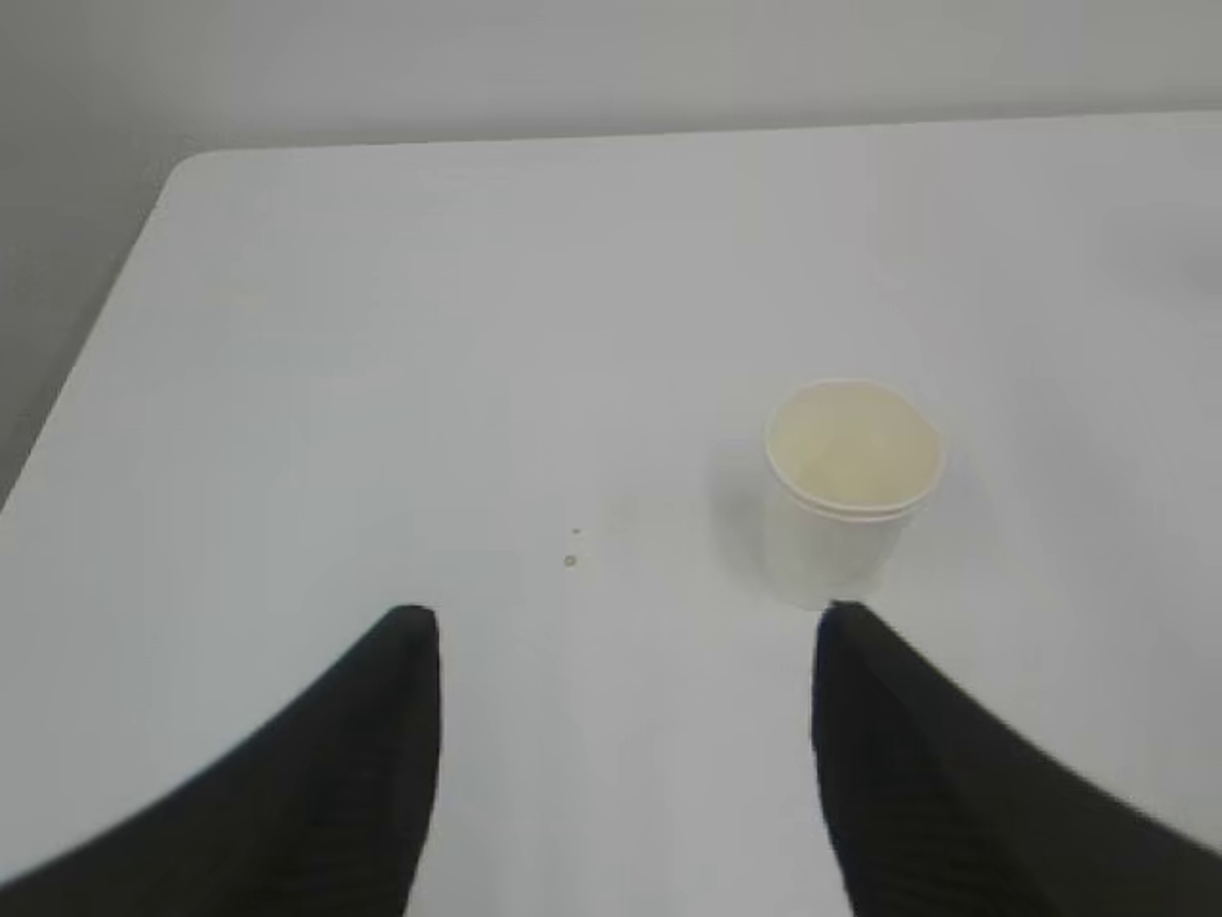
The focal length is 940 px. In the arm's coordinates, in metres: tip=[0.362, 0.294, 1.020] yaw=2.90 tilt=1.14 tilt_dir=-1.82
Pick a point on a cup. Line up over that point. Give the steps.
Cup: at (854, 453)
Going straight down, the gripper lands: below the image
Gap right in the image ≈ 0.111 m
Gap up in the image ≈ 0.229 m
Image right, in the arm's axes = (cos(yaw), sin(yaw)) = (cos(2.90), sin(2.90)) = (-0.971, 0.239)
Image up, in the arm's axes = (-sin(yaw), cos(yaw)) = (-0.239, -0.971)
Move = gap right × image right + gap up × image up = 0.111 × (-0.971, 0.239) + 0.229 × (-0.239, -0.971) = (-0.163, -0.196) m
New position = tip + move = (0.362, 0.294) + (-0.163, -0.196) = (0.199, 0.098) m
Distance to move = √((-0.163)² + (-0.196)²) = 0.255 m
Lined up to begin with (within 0.02 m)? 0.255 ≥ 0.02, so no
